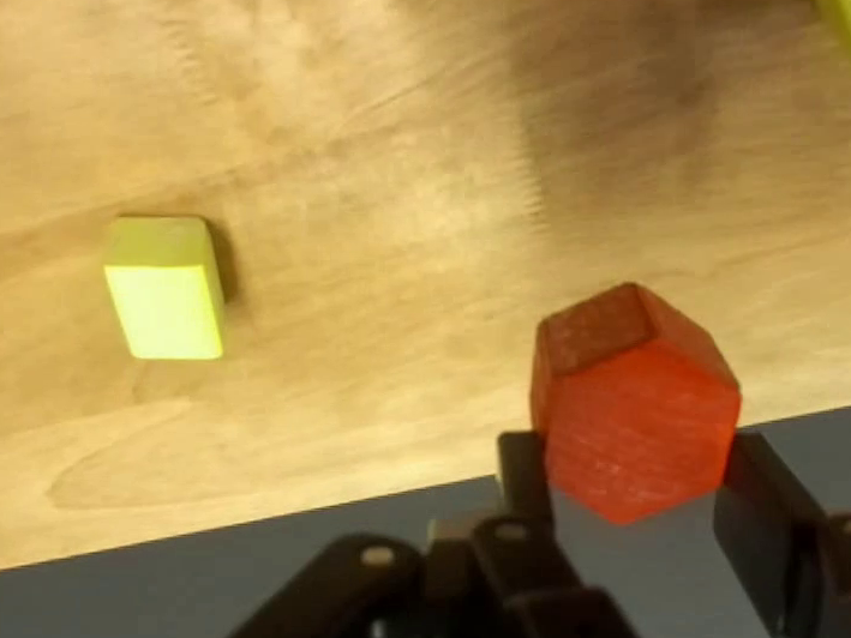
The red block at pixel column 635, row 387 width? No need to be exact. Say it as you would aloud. four centimetres
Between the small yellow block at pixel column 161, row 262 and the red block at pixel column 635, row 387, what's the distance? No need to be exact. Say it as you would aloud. sixteen centimetres
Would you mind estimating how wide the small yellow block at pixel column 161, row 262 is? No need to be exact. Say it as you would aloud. three centimetres
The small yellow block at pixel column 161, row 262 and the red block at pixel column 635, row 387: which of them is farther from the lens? the small yellow block
